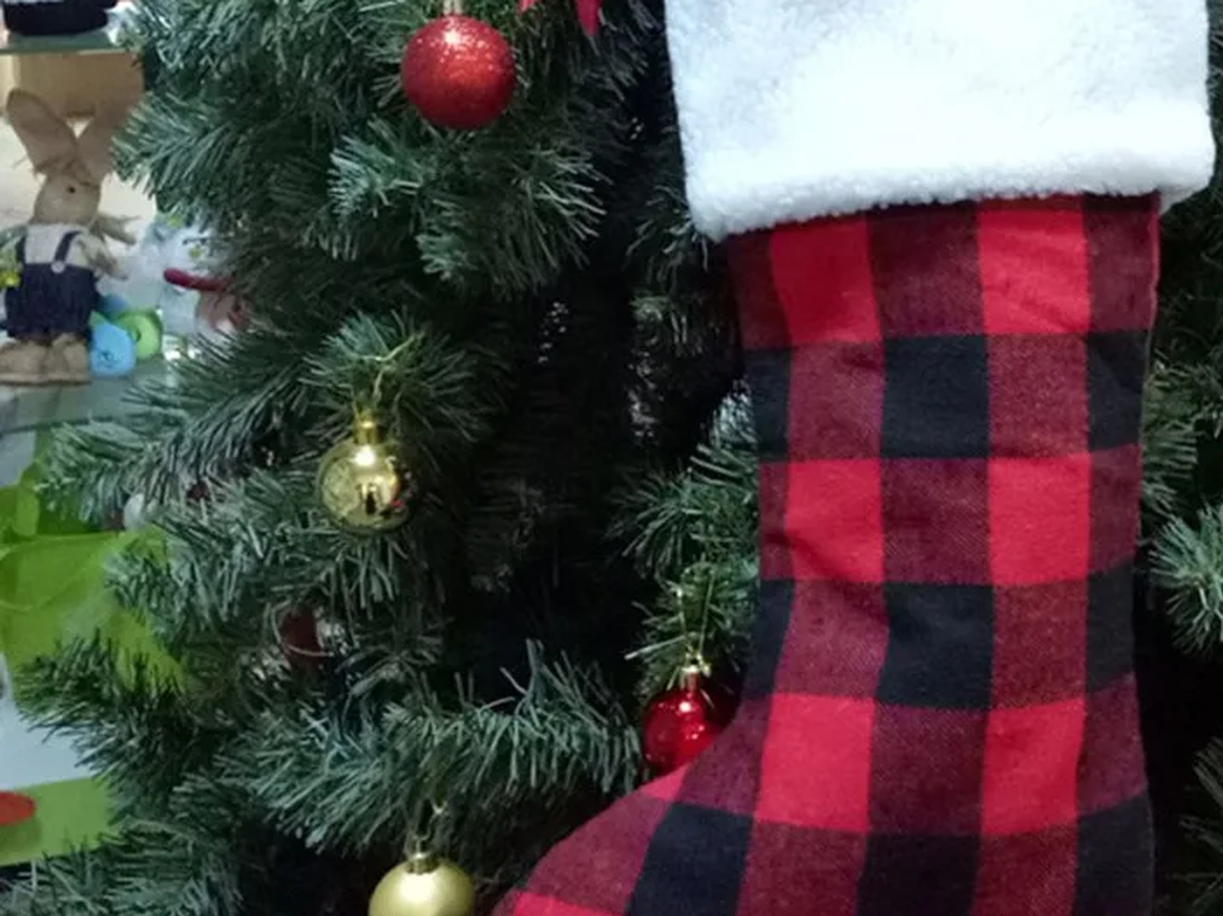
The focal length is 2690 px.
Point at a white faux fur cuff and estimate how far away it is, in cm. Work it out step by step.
Pixel: (941, 40)
Endpoints: (676, 61), (1206, 19)
Span in pixels = sqrt((1206 - 676)^2 + (61 - 19)^2) = 532 px
Actual span ≈ 18.1 cm
Distance = focal length * actual span / span in pixels = 2690 * 18.1 / 532 = 91.5 cm
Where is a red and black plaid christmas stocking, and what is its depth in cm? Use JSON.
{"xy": [901, 492], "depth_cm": 92.2}
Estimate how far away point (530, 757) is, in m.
1.011
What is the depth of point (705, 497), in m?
0.997
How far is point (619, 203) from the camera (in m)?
1.048
